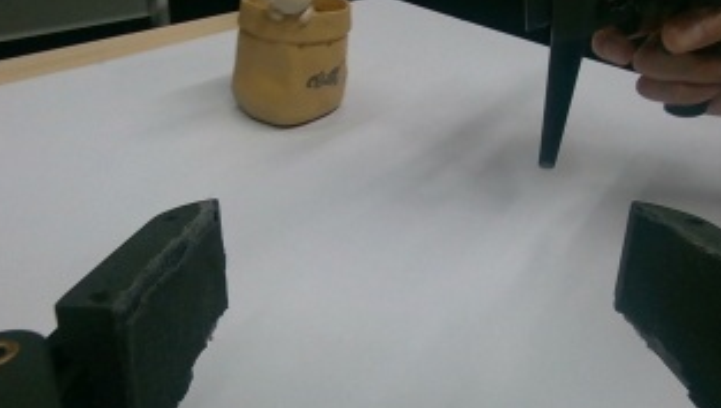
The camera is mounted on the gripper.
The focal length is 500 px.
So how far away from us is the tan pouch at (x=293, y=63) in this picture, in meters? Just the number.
0.326
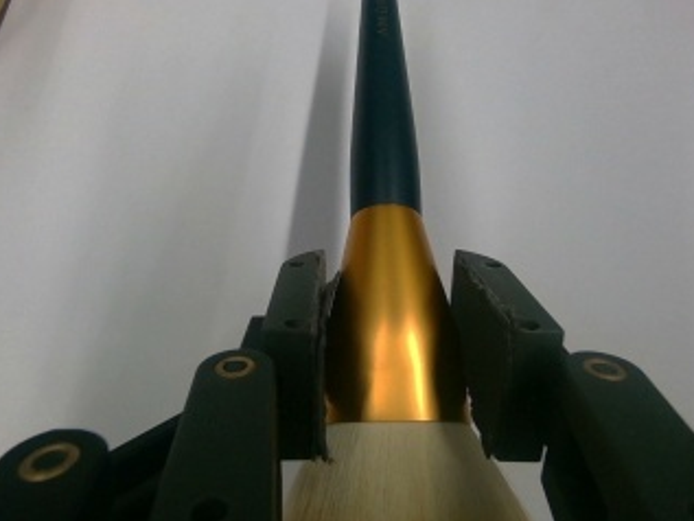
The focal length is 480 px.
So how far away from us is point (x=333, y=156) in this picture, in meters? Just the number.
0.178
